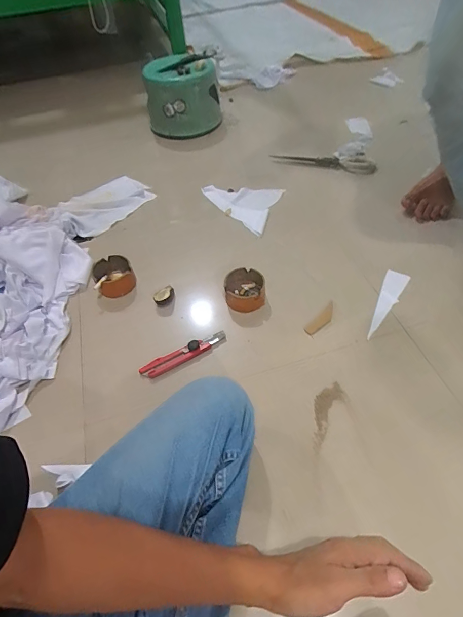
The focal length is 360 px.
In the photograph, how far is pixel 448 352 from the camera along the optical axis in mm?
651

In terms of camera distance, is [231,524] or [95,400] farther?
[95,400]

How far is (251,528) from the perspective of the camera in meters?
0.500

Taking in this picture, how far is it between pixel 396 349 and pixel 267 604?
0.466 m

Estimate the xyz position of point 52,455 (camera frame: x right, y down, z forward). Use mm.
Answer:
(-288, 237, 578)

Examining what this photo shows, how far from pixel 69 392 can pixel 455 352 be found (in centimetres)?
70.1

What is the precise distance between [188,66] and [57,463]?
123.7cm

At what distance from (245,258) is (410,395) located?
437 mm

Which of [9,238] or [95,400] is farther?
[9,238]

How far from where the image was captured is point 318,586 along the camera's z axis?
0.325 metres

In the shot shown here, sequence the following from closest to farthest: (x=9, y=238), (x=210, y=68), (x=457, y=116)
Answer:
(x=457, y=116)
(x=9, y=238)
(x=210, y=68)

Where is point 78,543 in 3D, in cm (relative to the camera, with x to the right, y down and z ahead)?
(-14.0, 21.4, 32.7)

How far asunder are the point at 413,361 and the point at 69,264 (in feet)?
2.441

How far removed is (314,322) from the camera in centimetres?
70.0

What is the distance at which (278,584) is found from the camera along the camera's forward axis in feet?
1.092

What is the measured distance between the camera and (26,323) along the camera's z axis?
0.709 m

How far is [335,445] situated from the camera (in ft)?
1.846

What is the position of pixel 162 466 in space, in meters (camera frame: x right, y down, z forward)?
(-0.082, 0.188, 0.427)

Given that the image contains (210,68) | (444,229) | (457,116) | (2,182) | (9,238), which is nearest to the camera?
(457,116)

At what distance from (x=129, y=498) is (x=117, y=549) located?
0.246 feet

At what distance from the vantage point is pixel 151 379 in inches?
25.58

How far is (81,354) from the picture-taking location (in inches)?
27.54

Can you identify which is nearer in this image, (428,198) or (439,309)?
(439,309)
